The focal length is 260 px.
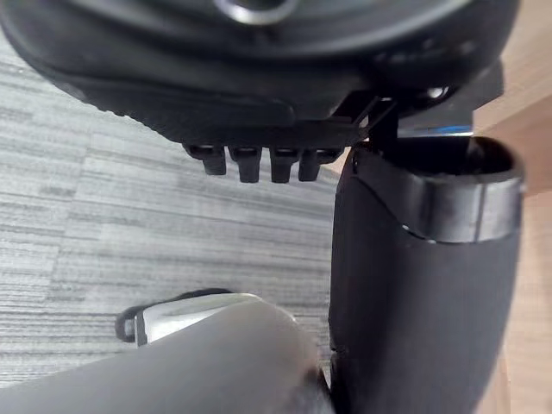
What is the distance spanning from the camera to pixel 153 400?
0.066m

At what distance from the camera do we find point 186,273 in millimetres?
483

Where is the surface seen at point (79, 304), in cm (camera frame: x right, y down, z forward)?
(-33.3, 13.5, 41.5)

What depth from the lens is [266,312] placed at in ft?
0.424

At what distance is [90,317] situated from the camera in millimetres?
416

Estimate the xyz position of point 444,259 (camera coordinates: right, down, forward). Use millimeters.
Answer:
(26, 6, 43)

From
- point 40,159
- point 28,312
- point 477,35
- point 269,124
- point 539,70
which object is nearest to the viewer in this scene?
point 477,35

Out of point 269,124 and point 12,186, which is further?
point 12,186

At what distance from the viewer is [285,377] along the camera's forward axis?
3.03 inches

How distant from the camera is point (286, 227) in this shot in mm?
581

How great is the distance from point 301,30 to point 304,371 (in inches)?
3.30

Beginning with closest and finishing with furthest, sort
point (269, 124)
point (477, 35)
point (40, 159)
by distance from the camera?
point (477, 35), point (269, 124), point (40, 159)

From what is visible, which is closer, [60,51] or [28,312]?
[60,51]

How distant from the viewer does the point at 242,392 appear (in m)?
0.071

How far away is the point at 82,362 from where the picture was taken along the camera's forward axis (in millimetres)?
399

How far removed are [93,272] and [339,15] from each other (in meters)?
0.527

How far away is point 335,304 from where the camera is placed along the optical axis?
0.214ft

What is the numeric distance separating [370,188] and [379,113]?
0.026 metres

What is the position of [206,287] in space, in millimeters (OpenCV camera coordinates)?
(-153, 126, 490)

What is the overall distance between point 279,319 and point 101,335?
0.440 metres

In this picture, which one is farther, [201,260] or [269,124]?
[201,260]

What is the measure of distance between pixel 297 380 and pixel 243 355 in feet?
0.077

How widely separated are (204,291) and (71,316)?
0.666 feet
